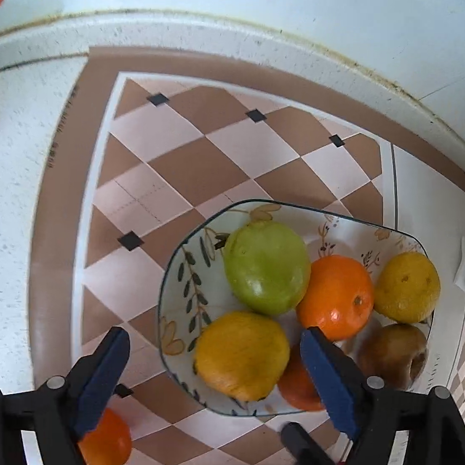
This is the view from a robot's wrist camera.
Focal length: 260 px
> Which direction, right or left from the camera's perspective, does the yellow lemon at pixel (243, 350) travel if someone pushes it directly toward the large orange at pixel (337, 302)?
Right
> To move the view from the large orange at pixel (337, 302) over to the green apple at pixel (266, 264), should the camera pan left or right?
Left
